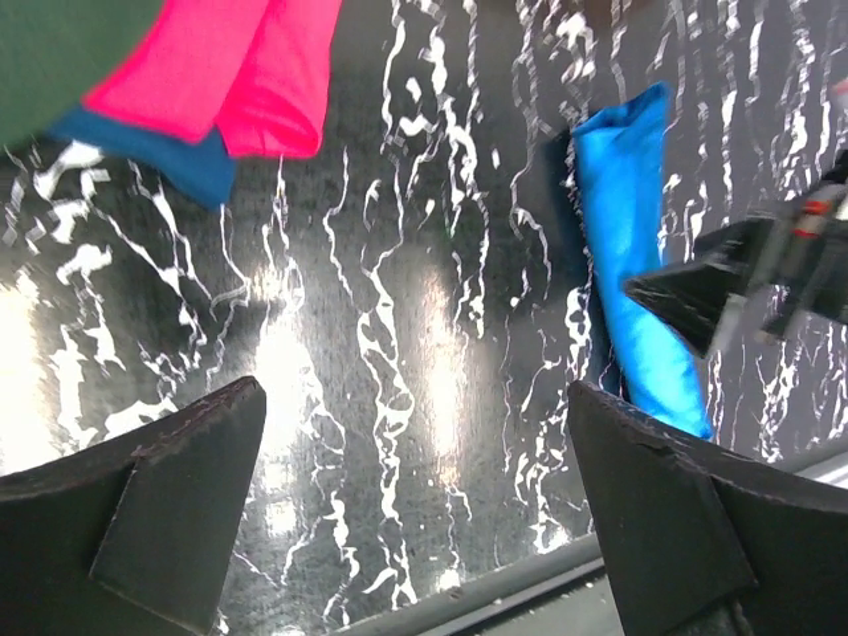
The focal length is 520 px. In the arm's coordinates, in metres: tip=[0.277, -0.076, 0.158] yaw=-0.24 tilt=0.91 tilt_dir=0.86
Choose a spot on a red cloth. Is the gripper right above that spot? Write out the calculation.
Red cloth: pixel (240, 66)
Going straight down, the gripper lands at: (282, 336)
Gap right in the picture: about -0.027 m
Gap up in the picture: about 0.122 m
Picture right, in the arm's axes = (cos(yaw), sin(yaw)) = (cos(-0.24), sin(-0.24)) = (0.971, -0.238)
Picture up, in the arm's axes = (-sin(yaw), cos(yaw)) = (0.238, 0.971)
Move = gap right * picture right + gap up * picture up = -0.027 * (0.971, -0.238) + 0.122 * (0.238, 0.971) = (0.003, 0.125) m
Goal = tip + move = (0.277, -0.076) + (0.003, 0.125) = (0.280, 0.049) m
Distance to move = sqrt(0.003^2 + 0.125^2) = 0.125 m
Lined up (within 0.02 m)? 0.125 >= 0.02, so no
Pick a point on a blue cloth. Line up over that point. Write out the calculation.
Blue cloth: pixel (199, 168)
Going straight down, the gripper lands at: (282, 336)
Gap right in the picture: about -0.043 m
Gap up in the picture: about 0.079 m
Picture right, in the arm's axes = (cos(yaw), sin(yaw)) = (cos(-0.24), sin(-0.24)) = (0.971, -0.238)
Picture up, in the arm's axes = (-sin(yaw), cos(yaw)) = (0.238, 0.971)
Move = gap right * picture right + gap up * picture up = -0.043 * (0.971, -0.238) + 0.079 * (0.238, 0.971) = (-0.023, 0.087) m
Goal = tip + move = (0.277, -0.076) + (-0.023, 0.087) = (0.254, 0.011) m
Distance to move = sqrt((-0.023)^2 + 0.087^2) = 0.090 m
Already lined up (within 0.02 m)? 0.090 >= 0.02, so no
